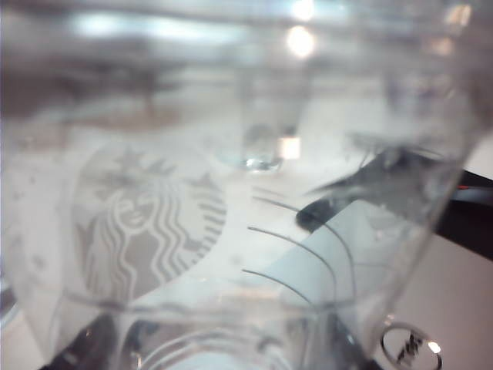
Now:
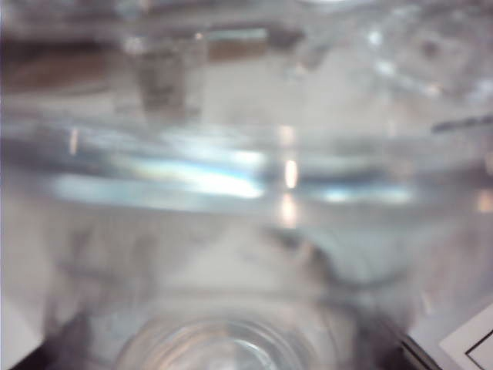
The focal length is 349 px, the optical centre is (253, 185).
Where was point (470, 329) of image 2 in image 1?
out of view
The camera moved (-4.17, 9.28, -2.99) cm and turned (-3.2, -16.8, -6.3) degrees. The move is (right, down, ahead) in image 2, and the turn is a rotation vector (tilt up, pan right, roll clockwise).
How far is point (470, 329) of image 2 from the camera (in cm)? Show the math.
In image 1: out of view, so can't triangulate
Depth ≈ 15.6 cm
